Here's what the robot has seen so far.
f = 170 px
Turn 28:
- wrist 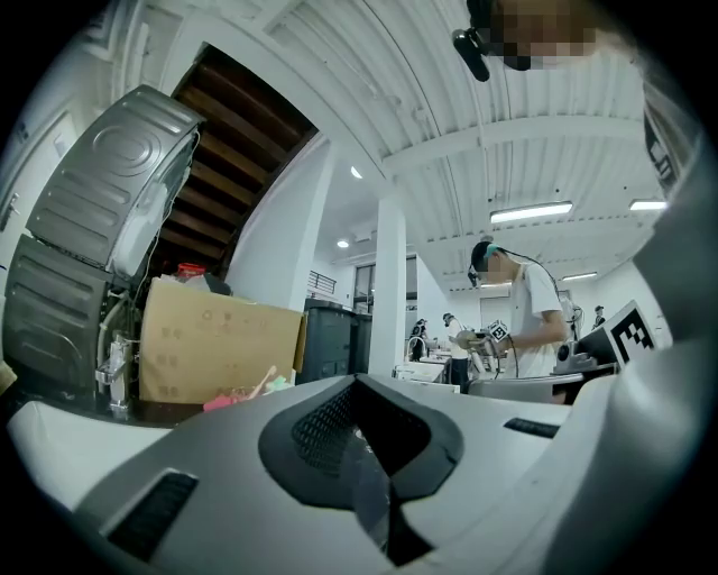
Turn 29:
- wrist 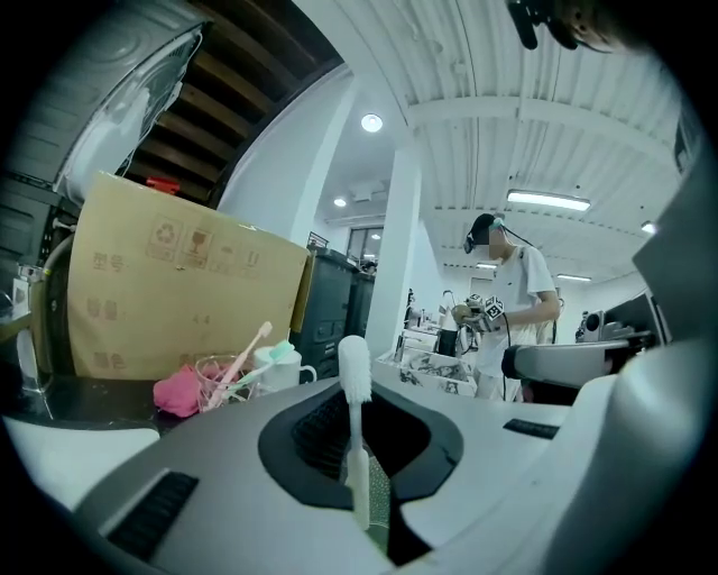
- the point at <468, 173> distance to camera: 1693 mm
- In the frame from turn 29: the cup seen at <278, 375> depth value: 224 mm
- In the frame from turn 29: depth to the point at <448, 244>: 3859 mm
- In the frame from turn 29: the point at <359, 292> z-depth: 1565 mm
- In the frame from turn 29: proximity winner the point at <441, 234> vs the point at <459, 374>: the point at <459, 374>
